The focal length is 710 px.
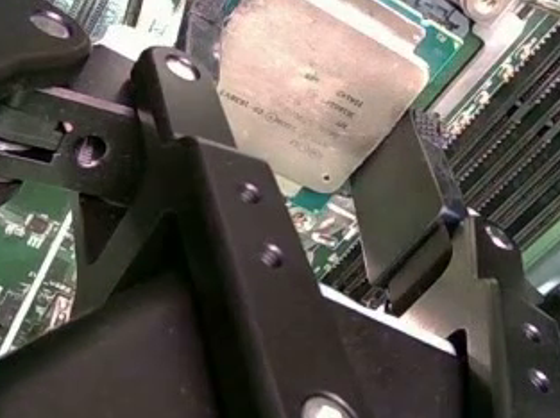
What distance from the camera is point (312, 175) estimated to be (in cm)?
16.3

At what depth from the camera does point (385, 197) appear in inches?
5.91

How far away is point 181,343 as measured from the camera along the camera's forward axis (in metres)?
0.074

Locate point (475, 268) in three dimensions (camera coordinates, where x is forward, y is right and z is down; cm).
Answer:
(11.5, 3.1, 0.9)

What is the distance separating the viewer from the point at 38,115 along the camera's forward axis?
0.102 meters

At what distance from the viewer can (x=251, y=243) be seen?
8.1cm

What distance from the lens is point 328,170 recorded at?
162 mm

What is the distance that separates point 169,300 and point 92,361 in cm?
1.3

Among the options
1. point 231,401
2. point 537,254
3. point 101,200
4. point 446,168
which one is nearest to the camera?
point 231,401

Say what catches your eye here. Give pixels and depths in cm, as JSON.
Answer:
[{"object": "cpu", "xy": [317, 90], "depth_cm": 14.8}]

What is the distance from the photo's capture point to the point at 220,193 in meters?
0.086

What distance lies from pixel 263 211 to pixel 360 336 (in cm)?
2.0

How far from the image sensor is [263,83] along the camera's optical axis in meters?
0.147

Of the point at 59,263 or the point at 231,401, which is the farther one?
the point at 59,263

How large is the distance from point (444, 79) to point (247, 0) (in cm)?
5.4

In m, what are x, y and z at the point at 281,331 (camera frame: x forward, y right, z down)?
(0.073, 0.000, 0.012)

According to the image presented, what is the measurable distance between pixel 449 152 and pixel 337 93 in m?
0.042

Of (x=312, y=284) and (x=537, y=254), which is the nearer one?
(x=312, y=284)
